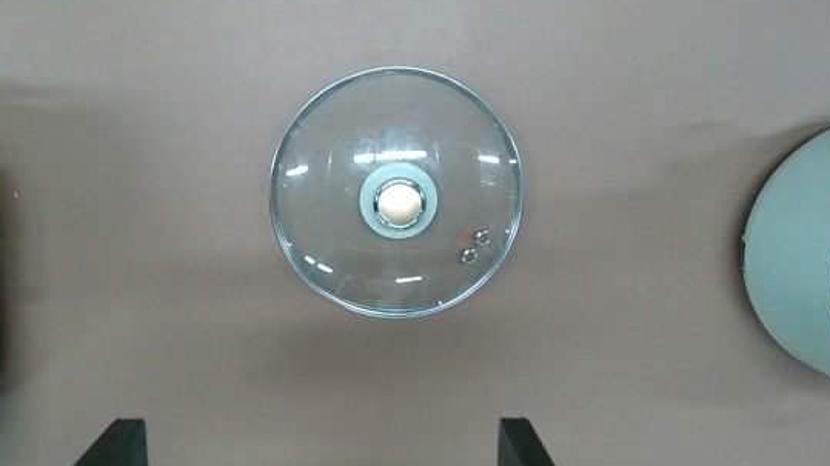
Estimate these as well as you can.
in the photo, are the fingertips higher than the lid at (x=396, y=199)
No.
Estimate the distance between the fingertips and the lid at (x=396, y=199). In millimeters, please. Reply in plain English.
The gap from the gripper tips to the lid at (x=396, y=199) is around 363 mm.
